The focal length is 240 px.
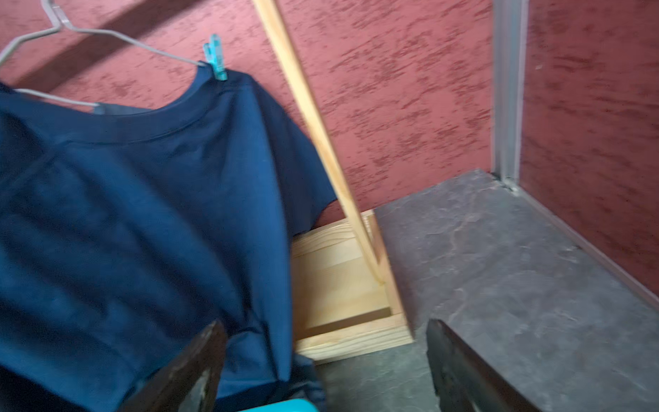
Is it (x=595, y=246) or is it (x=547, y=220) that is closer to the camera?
(x=595, y=246)

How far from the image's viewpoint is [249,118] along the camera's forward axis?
353mm

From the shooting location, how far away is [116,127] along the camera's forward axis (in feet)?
0.766

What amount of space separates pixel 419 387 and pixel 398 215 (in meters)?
0.307

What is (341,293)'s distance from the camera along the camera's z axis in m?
0.453

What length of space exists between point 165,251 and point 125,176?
0.286 feet

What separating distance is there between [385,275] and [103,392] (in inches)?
13.46

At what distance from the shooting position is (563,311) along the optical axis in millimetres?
319

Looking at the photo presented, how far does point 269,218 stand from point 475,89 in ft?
1.459

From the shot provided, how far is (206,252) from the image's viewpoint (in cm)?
30.3

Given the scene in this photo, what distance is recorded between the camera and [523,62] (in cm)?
40.4

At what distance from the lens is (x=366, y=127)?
0.481 meters

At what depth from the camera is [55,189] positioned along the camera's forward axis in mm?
203

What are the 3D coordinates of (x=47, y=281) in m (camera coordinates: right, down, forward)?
(-0.227, 0.057, 0.186)

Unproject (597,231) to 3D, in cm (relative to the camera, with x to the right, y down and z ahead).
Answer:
(41.6, 3.6, 38.6)

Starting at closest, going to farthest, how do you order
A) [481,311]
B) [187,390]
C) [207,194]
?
[187,390], [207,194], [481,311]

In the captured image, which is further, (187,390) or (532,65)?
(532,65)

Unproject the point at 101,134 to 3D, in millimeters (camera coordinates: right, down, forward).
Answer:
(-222, -65, 223)

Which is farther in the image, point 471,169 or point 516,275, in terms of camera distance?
point 471,169

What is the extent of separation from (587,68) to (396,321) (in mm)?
394

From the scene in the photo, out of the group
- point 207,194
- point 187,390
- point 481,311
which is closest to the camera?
point 187,390

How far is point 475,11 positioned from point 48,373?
0.649 meters

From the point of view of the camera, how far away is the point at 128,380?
0.656 feet
